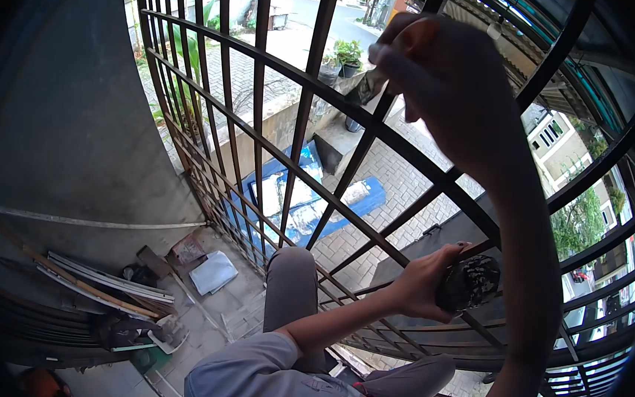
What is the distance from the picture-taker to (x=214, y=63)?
3290 mm

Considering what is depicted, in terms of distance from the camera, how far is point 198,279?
163.4cm

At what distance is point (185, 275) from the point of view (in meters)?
1.669

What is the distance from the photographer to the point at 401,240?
2593 millimetres

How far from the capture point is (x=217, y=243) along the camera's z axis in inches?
74.96

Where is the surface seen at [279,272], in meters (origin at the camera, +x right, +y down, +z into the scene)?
(-0.098, 0.191, 0.567)

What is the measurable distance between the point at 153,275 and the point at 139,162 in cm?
95.9

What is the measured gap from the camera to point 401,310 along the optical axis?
13.26 inches

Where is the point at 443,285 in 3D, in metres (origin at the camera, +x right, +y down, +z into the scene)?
(0.196, 0.134, 0.298)

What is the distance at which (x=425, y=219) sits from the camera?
109.93 inches

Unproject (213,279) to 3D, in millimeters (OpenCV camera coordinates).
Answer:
(-860, 675, 1680)

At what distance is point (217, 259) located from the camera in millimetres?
1741

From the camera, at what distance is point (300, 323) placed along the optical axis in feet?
1.370
